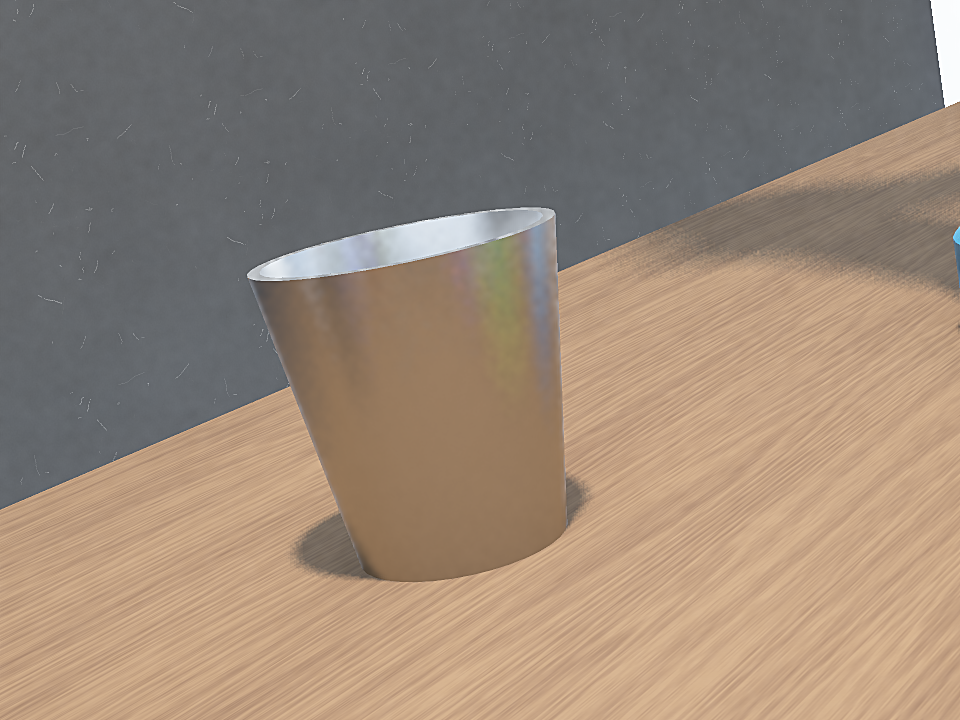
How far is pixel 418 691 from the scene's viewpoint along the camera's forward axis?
0.995 ft

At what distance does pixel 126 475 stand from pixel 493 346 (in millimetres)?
220

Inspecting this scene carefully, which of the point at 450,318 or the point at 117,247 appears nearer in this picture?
the point at 450,318

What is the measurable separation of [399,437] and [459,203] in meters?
0.52

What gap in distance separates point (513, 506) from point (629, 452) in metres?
0.08

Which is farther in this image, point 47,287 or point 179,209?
point 179,209

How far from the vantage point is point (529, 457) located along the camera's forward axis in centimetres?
36.1

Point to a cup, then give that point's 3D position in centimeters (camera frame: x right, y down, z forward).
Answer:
(430,386), at (-1.1, 0.6, 34.6)

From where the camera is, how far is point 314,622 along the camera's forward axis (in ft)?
1.16

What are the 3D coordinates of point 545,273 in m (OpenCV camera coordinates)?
(0.015, -0.020, 0.359)

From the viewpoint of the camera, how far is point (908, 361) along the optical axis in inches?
18.54

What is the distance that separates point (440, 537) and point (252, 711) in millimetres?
67

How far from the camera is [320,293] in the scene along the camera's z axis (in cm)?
34.2

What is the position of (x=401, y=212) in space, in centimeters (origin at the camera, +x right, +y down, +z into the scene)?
(-4.1, -7.7, 81.7)

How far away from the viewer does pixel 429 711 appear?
29.3 centimetres

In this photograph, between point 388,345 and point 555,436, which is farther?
point 555,436

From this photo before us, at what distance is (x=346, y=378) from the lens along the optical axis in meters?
0.35

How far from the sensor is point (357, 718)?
11.68 inches
